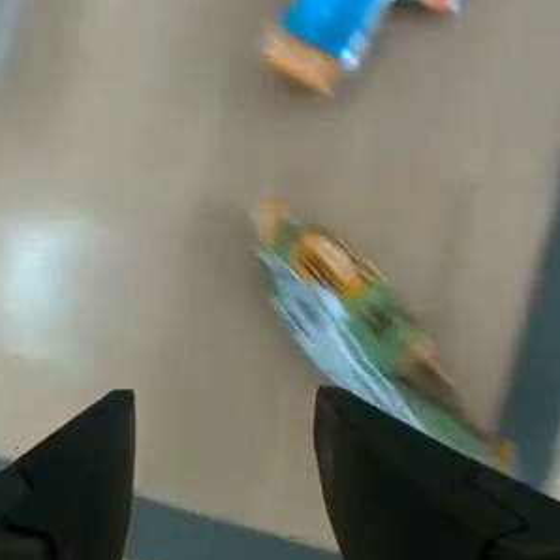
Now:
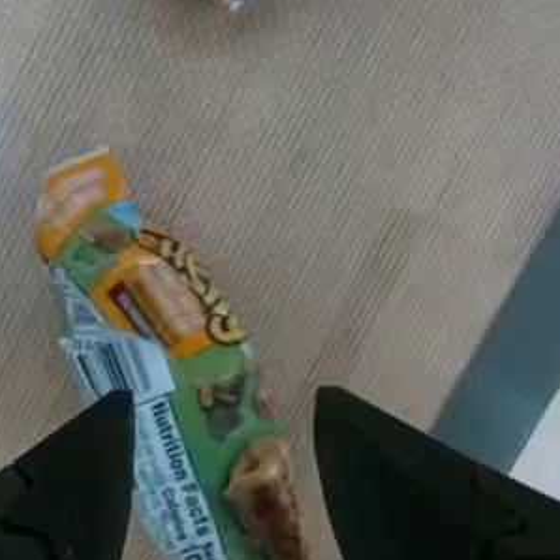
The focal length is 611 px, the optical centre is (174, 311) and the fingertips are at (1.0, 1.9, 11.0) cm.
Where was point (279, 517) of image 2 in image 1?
[436, 377]
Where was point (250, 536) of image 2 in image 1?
[419, 390]
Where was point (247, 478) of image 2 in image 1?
[408, 358]
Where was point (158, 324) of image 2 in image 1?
[330, 277]
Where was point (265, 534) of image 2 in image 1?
[431, 386]
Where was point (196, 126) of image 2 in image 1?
[323, 161]
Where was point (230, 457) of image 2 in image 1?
[394, 349]
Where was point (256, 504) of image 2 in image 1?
[420, 371]
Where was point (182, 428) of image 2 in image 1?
[358, 338]
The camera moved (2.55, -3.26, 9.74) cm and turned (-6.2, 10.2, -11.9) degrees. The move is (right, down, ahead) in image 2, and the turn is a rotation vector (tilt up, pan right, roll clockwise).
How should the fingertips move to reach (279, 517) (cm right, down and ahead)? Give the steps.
In image 1: (436, 377)
Lens distortion: small
Without the rotation = (436, 377) rotated by (6.2, -10.2, 11.9) degrees = (303, 347)
Parallax in y = 347 - 517 = -170 px
Pixels from centre = 347 - 311 = 36 px
Depth = (focal length * move down - pixels from centre * move ahead) / parallax = (611 * (-3.26) - 36 * 9.74) / (-170) = (-1991.86 - 350.64) / (-170) = -2342.5 / (-170) = 13.8 cm
Right of the camera = (x - centre x) * depth / focal length = (279 - 174) * 13.8 / 611 = 2.4 cm
Down from the camera = (y - centre y) * depth / focal length = (517 - 311) * 13.8 / 611 = 4.7 cm
Offset = (right, down, depth) - fingertips = (2.4, 4.7, 13.8) - (1.0, 1.9, 11.0) = (1.4, 2.8, 2.8) cm
Between the fingers? no
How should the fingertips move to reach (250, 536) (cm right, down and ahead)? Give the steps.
In image 1: (419, 390)
Lens distortion: small
Without the rotation = (419, 390) rotated by (6.2, -10.2, 11.9) degrees = (285, 356)
Parallax in y = 356 - 536 = -180 px
Pixels from centre = 356 - 311 = 45 px
Depth = (focal length * move down - pixels from centre * move ahead) / parallax = (611 * (-3.26) - 45 * 9.74) / (-180) = (-1991.86 - 438.3) / (-180) = -2430.16 / (-180) = 13.5 cm
Right of the camera = (x - centre x) * depth / focal length = (250 - 174) * 13.5 / 611 = 1.7 cm
Down from the camera = (y - centre y) * depth / focal length = (536 - 311) * 13.5 / 611 = 5.0 cm
Offset = (right, down, depth) - fingertips = (1.7, 5.0, 13.5) - (1.0, 1.9, 11.0) = (0.7, 3.1, 2.5) cm
Between the fingers? no
